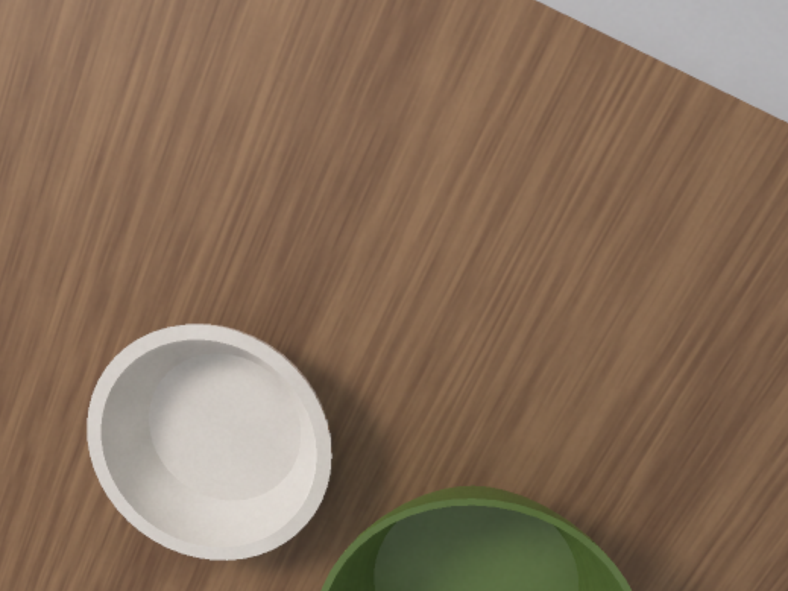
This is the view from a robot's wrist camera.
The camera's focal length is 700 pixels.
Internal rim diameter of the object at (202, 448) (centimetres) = 4.9
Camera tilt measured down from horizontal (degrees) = 78
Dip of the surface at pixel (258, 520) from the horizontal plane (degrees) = 59
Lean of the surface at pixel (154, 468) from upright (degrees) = 39
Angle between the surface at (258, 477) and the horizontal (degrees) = 0
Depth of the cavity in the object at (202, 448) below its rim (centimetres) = 1.1
